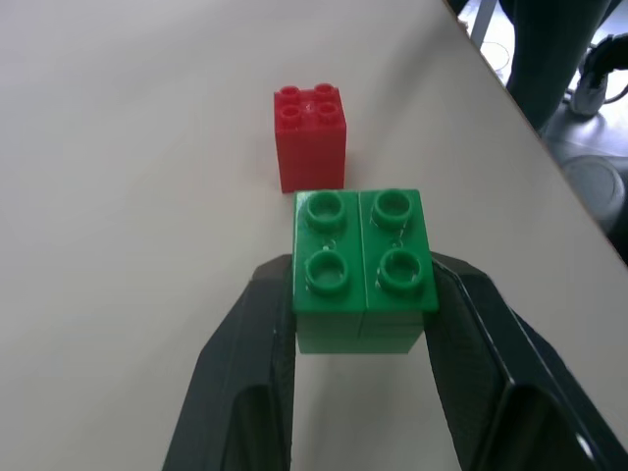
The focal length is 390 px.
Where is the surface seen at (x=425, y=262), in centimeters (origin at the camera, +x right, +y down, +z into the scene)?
(2.4, 0.6, 8.4)

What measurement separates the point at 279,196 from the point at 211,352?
4.94 inches

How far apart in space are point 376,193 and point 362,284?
0.024 metres

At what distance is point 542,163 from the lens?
191mm

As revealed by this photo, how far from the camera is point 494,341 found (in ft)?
0.207

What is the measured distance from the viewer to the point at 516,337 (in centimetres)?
6.4

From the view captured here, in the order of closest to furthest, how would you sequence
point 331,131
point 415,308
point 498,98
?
point 415,308 < point 331,131 < point 498,98

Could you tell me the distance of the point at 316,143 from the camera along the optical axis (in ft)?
0.533

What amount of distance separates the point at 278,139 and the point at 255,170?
0.125 feet

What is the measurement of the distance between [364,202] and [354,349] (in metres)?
0.037

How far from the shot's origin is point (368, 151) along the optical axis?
198 millimetres

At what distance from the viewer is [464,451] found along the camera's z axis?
7.1 centimetres

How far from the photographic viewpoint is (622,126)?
0.982 meters

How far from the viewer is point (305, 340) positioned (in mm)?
95

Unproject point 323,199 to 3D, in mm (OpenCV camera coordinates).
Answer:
(2, -9, 92)

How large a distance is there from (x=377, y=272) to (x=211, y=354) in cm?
3.8

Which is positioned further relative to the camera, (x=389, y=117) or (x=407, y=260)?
(x=389, y=117)

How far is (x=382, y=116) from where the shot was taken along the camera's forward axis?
21.5 centimetres

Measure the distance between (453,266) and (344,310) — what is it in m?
0.026

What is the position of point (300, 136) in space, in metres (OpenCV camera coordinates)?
(-0.005, -0.041, 0.160)

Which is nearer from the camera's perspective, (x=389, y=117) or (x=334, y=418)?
(x=334, y=418)

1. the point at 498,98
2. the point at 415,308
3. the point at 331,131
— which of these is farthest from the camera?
the point at 498,98
